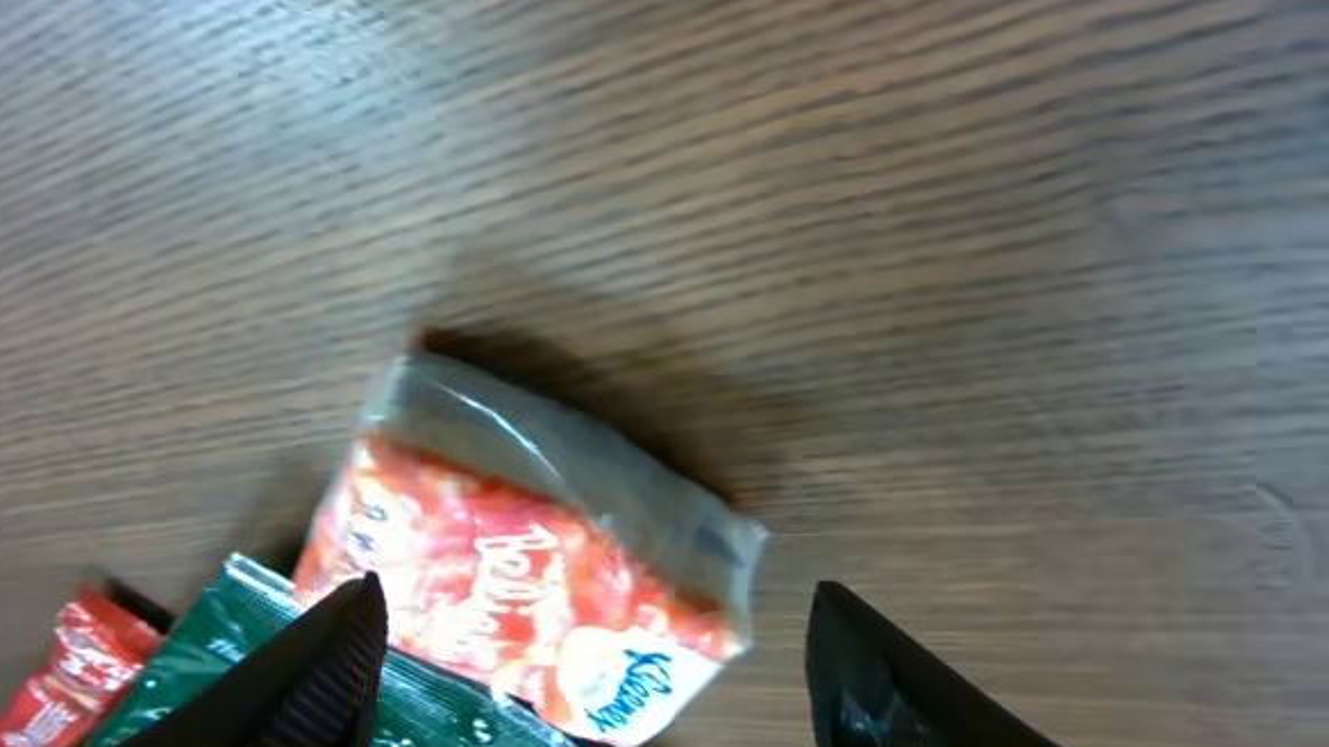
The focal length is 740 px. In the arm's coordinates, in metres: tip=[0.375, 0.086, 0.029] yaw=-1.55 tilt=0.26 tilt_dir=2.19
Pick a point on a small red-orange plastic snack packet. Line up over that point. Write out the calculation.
Small red-orange plastic snack packet: pixel (546, 564)
Going straight down, the gripper lands at: (632, 475)
Gap right in the image ~ -0.010 m
Gap up in the image ~ -0.010 m
Image right, in the arm's axes = (cos(yaw), sin(yaw)) = (cos(-1.55), sin(-1.55)) = (0.021, -1.000)
Image up, in the arm's axes = (-sin(yaw), cos(yaw)) = (1.000, 0.021)
Move = gap right * image right + gap up * image up = -0.010 * (0.021, -1.000) + (-0.010) * (1.000, 0.021) = (-0.010, 0.010) m
Target = tip + move = (0.375, 0.086) + (-0.010, 0.010) = (0.365, 0.096) m
Distance to move = sqrt((-0.010)**2 + 0.010**2) = 0.014 m
Lined up to begin with (within 0.02 m)? 0.014 < 0.02, so yes
